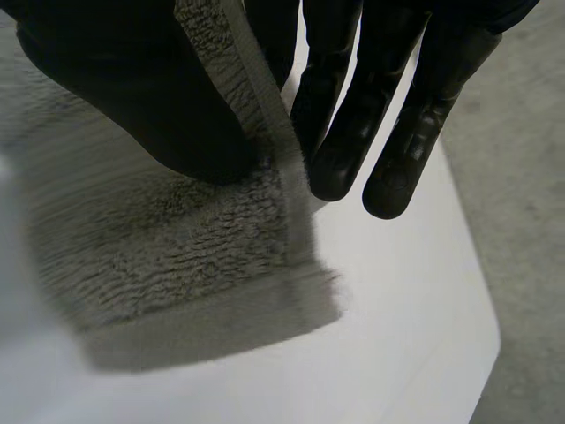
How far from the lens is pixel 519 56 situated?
0.563 metres

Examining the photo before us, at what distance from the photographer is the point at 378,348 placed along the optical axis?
14.83 inches

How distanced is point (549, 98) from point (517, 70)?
0.221 feet

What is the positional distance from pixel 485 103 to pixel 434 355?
1.433 ft

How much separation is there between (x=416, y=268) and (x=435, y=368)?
0.438ft

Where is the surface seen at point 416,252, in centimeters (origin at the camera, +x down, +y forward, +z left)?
(6.1, 49.0, -19.3)

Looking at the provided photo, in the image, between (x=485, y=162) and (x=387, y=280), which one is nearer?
(x=387, y=280)

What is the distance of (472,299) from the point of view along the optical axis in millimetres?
601

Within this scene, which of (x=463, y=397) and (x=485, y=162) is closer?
(x=463, y=397)

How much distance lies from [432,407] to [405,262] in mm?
180

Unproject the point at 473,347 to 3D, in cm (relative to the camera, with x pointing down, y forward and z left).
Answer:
(22.5, 56.0, -31.5)

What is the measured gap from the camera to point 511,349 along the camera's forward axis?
2.145ft

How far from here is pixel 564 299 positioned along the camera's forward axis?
1.919 ft

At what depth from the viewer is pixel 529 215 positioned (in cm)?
59.5

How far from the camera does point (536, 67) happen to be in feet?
1.809

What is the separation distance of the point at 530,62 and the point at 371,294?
1.568 ft

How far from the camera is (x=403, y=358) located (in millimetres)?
407

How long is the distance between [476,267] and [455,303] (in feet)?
0.468

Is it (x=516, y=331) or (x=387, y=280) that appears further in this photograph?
(x=516, y=331)

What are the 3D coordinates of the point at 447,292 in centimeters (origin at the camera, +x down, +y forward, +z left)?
(12.8, 53.1, -25.7)

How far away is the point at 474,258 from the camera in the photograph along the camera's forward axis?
0.650 meters
